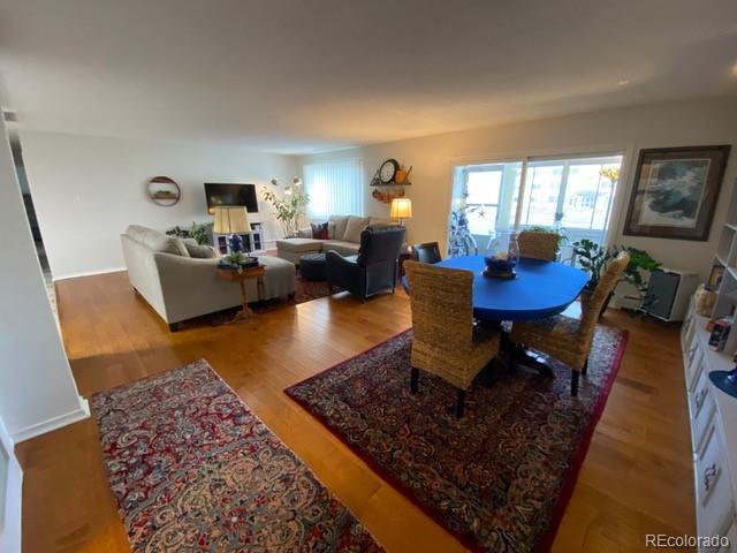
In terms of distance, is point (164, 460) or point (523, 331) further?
point (523, 331)

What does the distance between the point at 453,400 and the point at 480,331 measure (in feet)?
1.70

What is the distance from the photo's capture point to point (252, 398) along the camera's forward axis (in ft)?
6.99

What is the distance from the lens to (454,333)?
1.73 metres

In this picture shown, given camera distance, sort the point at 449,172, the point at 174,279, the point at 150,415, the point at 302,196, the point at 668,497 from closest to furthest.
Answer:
the point at 668,497, the point at 150,415, the point at 174,279, the point at 449,172, the point at 302,196

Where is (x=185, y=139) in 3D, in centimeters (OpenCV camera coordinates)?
(-346, -259, 567)

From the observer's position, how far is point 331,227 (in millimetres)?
6324

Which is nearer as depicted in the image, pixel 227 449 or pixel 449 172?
pixel 227 449

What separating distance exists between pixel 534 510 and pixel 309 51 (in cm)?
292

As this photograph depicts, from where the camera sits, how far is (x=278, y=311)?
3.72m

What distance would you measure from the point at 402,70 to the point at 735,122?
10.7 ft

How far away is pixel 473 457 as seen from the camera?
1.63 metres

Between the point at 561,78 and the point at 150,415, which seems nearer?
the point at 150,415

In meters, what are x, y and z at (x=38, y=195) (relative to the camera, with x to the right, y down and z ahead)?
(-5.31, -1.31, 4.81)

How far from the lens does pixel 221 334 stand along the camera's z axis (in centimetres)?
311

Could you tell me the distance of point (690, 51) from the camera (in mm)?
1989

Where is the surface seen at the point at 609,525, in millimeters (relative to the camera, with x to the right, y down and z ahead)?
(1057, 1092, 1311)

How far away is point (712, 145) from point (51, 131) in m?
8.62

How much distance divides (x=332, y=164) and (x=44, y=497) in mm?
6731

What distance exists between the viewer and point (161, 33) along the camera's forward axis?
6.00 feet

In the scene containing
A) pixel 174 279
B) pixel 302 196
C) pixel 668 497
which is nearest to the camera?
pixel 668 497

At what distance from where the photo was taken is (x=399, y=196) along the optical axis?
574 centimetres

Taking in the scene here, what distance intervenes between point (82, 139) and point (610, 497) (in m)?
7.72
